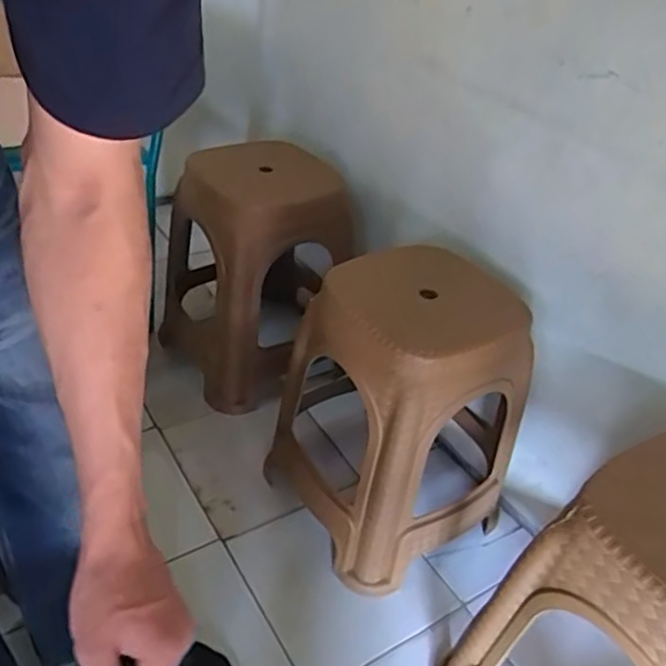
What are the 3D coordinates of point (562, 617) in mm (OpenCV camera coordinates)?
(447, 556, 1284)

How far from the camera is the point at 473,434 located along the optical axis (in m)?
1.273

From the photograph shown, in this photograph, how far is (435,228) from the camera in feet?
3.996

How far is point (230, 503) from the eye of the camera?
1.192 metres

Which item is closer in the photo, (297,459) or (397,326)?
(397,326)

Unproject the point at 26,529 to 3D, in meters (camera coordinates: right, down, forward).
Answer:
(-0.300, 0.192, 0.639)

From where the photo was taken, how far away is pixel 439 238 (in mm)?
1219

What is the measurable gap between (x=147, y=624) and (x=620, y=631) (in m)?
0.494

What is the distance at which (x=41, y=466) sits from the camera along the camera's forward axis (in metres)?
0.570

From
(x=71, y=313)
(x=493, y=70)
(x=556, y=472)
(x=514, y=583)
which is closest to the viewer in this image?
(x=71, y=313)

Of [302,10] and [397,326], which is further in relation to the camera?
[302,10]

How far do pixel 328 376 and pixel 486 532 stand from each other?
0.466 m

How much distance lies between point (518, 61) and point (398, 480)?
0.646m

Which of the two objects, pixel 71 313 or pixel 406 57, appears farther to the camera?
pixel 406 57

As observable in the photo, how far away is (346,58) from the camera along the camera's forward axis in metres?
1.279

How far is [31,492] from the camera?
596 millimetres

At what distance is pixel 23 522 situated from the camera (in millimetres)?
632

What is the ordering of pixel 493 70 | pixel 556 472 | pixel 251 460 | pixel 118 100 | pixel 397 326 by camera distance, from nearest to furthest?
pixel 118 100
pixel 397 326
pixel 493 70
pixel 556 472
pixel 251 460

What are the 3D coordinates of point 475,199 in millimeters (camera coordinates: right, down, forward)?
(243, -228, 1119)

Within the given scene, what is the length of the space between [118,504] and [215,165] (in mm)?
911

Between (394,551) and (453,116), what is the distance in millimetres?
725

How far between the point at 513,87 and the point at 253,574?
884 mm

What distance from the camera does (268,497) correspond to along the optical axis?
1215 millimetres
